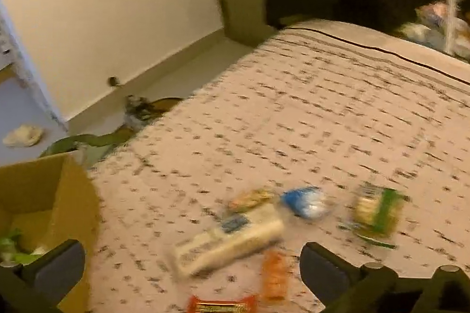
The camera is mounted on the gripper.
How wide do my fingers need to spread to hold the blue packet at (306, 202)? 1.8 inches.
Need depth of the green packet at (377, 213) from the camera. 11.9 inches.
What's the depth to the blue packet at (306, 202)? 13.2 inches.
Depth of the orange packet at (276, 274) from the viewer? 11.6 inches.
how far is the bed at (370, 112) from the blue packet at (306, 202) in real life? 7.1 inches.
